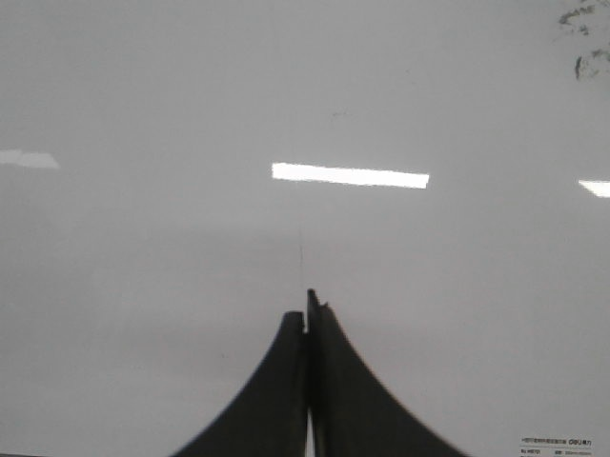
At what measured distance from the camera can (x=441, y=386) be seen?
322mm

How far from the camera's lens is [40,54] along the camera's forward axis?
0.32 m

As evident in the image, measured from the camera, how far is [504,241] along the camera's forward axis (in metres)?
0.32

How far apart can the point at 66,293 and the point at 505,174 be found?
1.007ft

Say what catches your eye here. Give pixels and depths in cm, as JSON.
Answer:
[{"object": "small printed label", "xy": [555, 444], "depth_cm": 32.4}, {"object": "bare board", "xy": [144, 114], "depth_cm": 31.6}]

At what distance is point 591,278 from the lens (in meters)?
0.32

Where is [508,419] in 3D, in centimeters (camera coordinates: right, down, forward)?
(14.1, 13.8, 32.3)

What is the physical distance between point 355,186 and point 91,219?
18.1 cm

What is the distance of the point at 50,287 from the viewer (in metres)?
0.32

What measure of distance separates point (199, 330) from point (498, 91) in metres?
0.26

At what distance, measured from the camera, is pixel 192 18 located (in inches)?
12.35

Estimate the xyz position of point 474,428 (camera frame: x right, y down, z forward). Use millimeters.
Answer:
(117, 144, 323)

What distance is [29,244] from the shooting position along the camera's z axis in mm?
320

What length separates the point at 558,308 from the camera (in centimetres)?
32.0

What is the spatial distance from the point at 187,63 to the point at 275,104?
65 millimetres
